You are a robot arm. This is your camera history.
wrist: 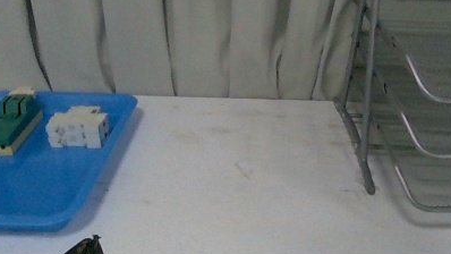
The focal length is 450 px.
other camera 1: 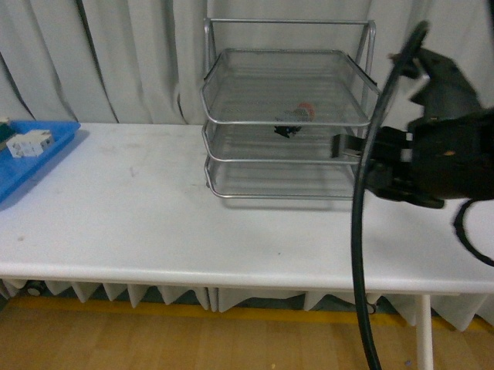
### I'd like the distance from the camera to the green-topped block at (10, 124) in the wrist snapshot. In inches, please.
25.2

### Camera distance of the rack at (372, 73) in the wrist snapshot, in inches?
21.7

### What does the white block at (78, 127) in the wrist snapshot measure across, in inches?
3.3

